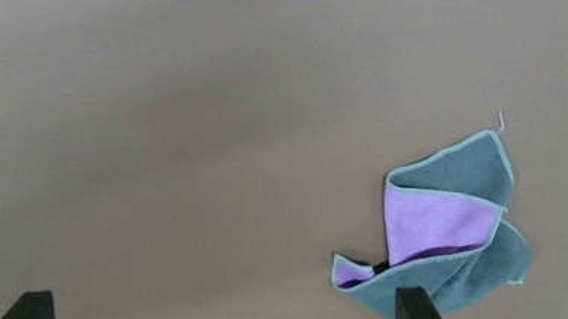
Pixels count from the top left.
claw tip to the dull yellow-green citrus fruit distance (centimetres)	not found
